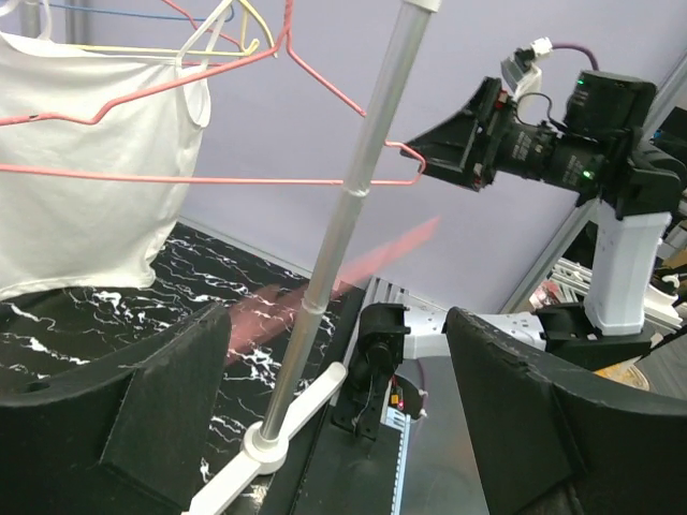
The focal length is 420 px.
- depth to the point at (627,52): 64.9cm
- less depth (the point at (96,111) vs the point at (332,165)): the point at (96,111)
- camera-to-point at (187,226) distance: 87.3cm
